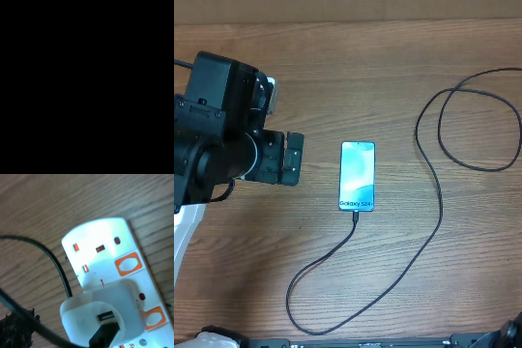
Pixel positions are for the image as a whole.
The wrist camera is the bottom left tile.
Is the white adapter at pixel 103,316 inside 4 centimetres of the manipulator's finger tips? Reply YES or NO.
YES

